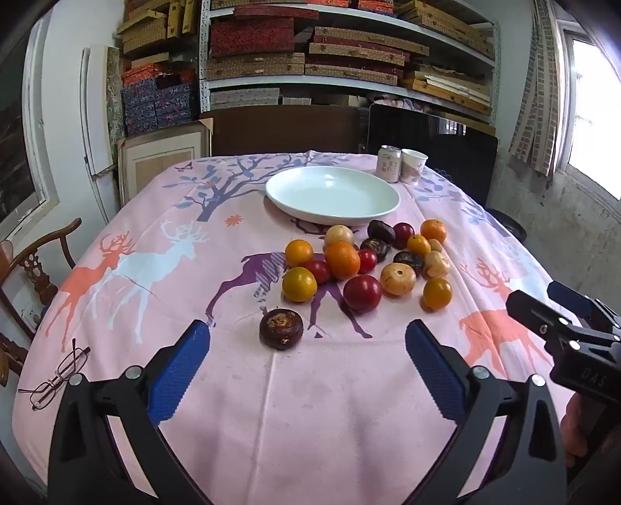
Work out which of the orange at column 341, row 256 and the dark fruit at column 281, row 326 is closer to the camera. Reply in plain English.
The dark fruit is in front.

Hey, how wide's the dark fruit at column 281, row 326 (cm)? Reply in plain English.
Looks like 4.0 cm.

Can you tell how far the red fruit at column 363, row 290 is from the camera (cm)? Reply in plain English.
The red fruit at column 363, row 290 sits about 23.8 cm away.

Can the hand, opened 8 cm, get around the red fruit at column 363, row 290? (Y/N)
Y

